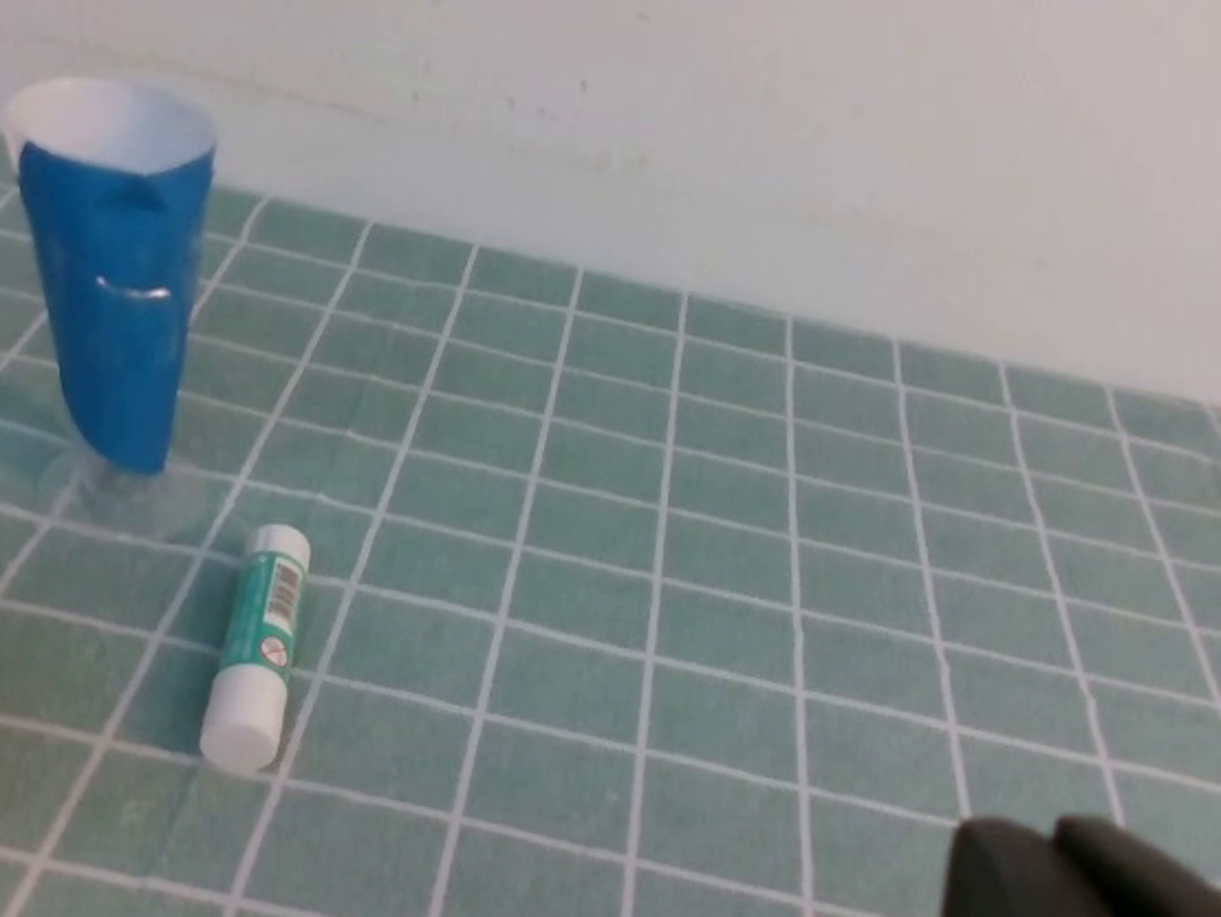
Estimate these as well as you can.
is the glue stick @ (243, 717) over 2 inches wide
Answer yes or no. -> no
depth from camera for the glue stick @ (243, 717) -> 13.9 inches
